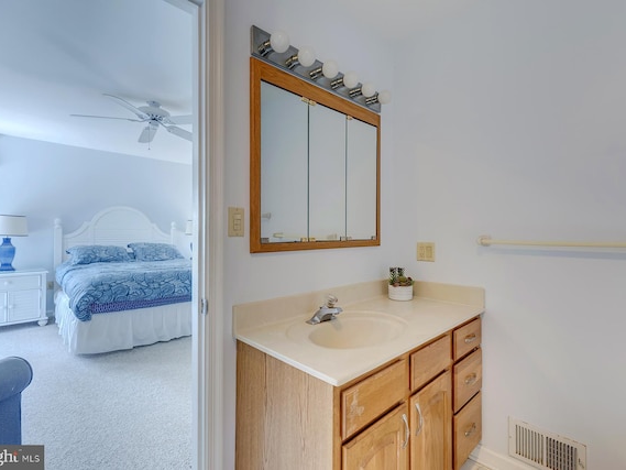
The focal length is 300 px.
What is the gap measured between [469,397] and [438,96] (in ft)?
5.30

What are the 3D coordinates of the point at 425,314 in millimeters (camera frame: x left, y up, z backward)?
(-539, -380, -1415)

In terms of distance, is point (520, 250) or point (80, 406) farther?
point (80, 406)

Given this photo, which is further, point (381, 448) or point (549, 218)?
point (549, 218)

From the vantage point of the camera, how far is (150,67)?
2263 mm

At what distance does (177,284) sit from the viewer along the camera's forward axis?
11.2 feet

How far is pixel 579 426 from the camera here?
1.29 m

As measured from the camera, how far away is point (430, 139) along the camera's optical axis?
1725 millimetres

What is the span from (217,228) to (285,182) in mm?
398

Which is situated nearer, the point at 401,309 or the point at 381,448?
the point at 381,448

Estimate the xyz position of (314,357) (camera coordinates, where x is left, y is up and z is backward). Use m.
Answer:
(0.00, -0.38, -0.92)

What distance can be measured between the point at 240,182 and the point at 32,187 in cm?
464

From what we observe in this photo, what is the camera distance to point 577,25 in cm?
129

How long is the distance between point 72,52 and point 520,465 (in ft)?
11.8

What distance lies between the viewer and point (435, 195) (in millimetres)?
1715

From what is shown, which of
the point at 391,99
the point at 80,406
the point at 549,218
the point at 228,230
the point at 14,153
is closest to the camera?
the point at 228,230

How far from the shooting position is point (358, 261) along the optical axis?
1677 mm

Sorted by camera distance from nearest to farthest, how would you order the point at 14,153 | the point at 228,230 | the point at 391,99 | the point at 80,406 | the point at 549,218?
1. the point at 228,230
2. the point at 549,218
3. the point at 391,99
4. the point at 80,406
5. the point at 14,153

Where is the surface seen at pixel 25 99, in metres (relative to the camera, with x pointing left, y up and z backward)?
(2.70, 1.27, -2.86)

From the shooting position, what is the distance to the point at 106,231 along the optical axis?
4.73 m

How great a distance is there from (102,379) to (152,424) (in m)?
0.89

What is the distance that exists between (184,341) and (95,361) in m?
0.81

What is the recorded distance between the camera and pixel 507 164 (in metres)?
1.48
